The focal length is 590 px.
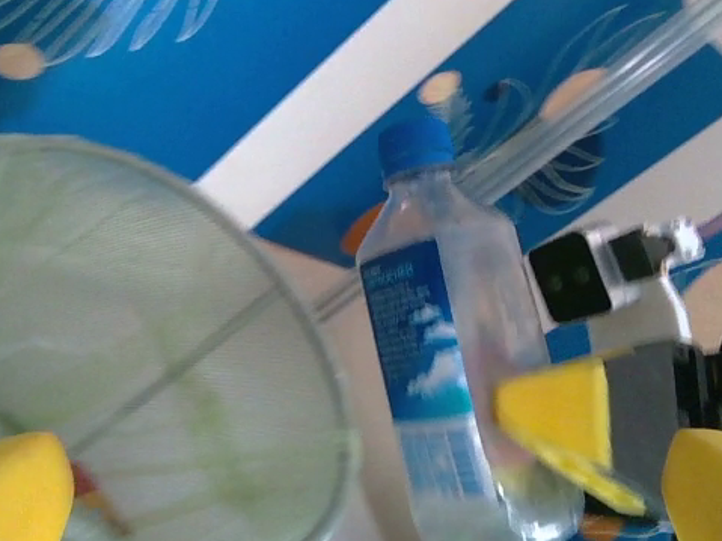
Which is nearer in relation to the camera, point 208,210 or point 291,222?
point 208,210

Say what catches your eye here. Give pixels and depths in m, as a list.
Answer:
- bin (98, 333): 0.458 m
- bottle (452, 348): 0.208 m

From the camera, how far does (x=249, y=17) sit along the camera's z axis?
51.4 cm

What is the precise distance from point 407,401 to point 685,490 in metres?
0.132

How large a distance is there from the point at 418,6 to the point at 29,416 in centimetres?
51.9

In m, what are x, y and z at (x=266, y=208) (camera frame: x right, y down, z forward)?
(-0.121, -0.079, 0.754)

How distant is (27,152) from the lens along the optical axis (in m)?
0.303

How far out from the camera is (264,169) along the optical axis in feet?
2.263

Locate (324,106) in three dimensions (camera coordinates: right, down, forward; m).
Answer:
(-0.040, -0.181, 0.646)

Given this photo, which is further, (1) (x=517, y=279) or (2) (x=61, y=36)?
(2) (x=61, y=36)

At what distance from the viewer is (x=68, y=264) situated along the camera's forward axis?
1.338 ft

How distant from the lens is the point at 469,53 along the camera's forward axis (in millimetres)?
673

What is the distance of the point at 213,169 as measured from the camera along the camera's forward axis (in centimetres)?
65.3

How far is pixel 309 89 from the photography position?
61.5cm

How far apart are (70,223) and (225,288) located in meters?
0.117

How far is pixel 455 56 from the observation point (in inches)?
26.34

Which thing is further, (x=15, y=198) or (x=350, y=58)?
(x=350, y=58)

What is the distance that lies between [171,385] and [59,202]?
175 millimetres
